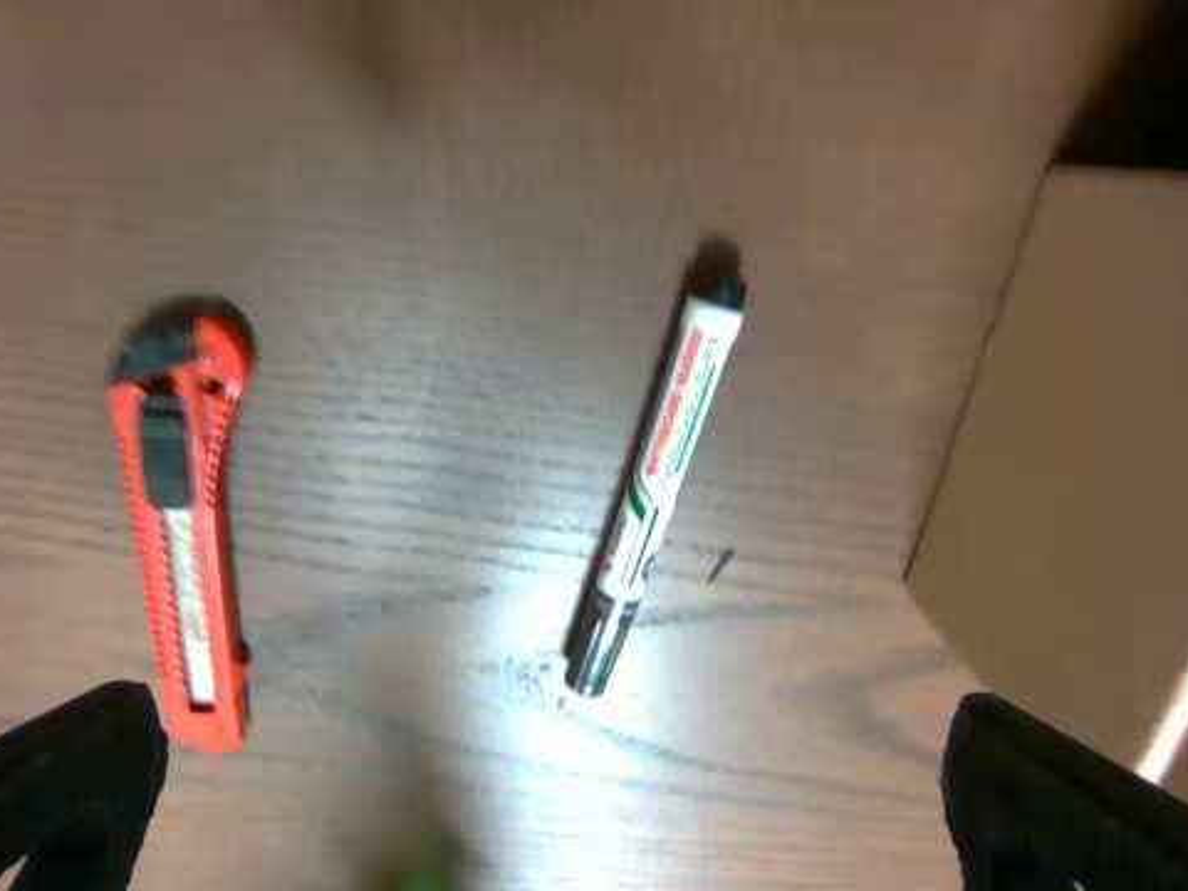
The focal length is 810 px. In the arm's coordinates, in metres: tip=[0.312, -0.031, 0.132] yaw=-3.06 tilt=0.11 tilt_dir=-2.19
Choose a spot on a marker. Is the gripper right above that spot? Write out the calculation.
Marker: at (714, 308)
Going straight down, the gripper lands at: (509, 377)
Offset right in the image ≈ 0.054 m
Offset up in the image ≈ 0.024 m
Image right, in the arm's axes = (cos(yaw), sin(yaw)) = (cos(-3.06), sin(-3.06)) = (-0.997, -0.082)
Image up, in the arm's axes = (-sin(yaw), cos(yaw)) = (0.082, -0.997)
Move = offset right · image right + offset up · image up = 0.054 · (-0.997, -0.082) + 0.024 · (0.082, -0.997) = (-0.052, -0.028) m
Goal = tip + move = (0.312, -0.031) + (-0.052, -0.028) = (0.260, -0.059) m
Length of the move = √((-0.052)² + (-0.028)²) = 0.059 m
Lined up (within 0.02 m)? 0.059 ≥ 0.02, so no
